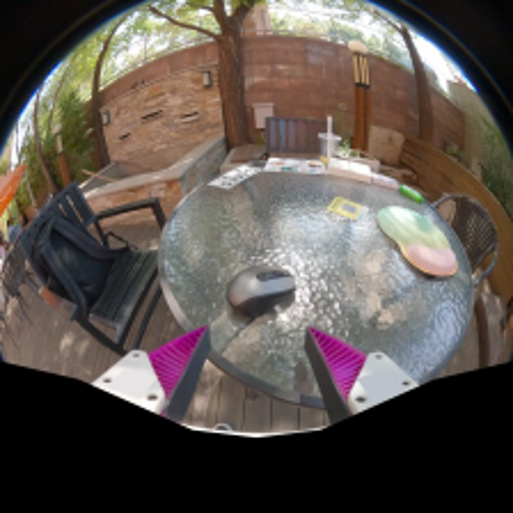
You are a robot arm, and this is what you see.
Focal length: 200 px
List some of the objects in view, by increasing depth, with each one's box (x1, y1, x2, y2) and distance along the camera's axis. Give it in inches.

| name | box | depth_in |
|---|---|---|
| black computer mouse | [227, 266, 295, 316] | 9.3 |
| green object | [378, 206, 451, 250] | 14.2 |
| yellow card | [327, 197, 362, 220] | 17.0 |
| green object | [398, 186, 424, 204] | 19.2 |
| white paper sheet | [208, 165, 261, 190] | 23.8 |
| white paper sheet | [263, 158, 325, 174] | 26.1 |

